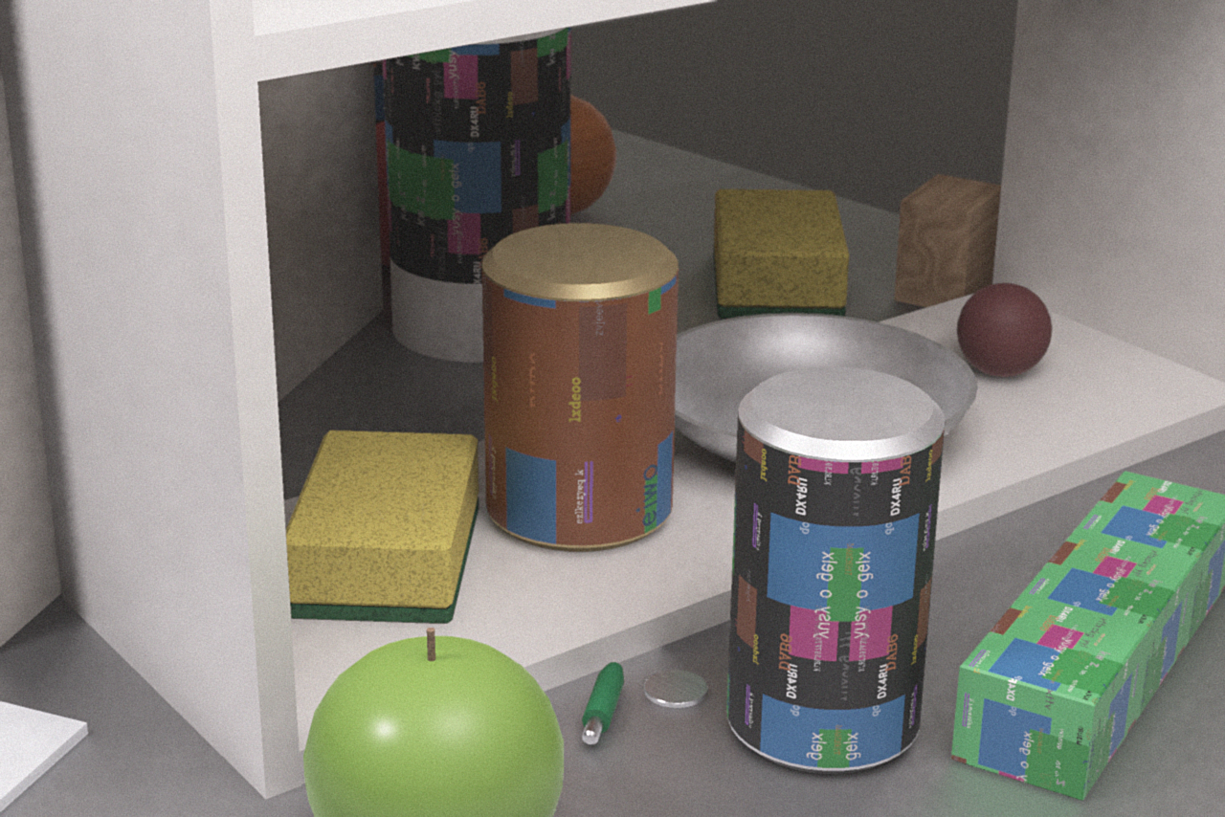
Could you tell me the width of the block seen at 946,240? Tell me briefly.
About 5.3 cm across.
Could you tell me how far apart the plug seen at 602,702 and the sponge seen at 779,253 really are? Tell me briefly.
I get 38.2 cm.
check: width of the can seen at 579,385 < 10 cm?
Yes
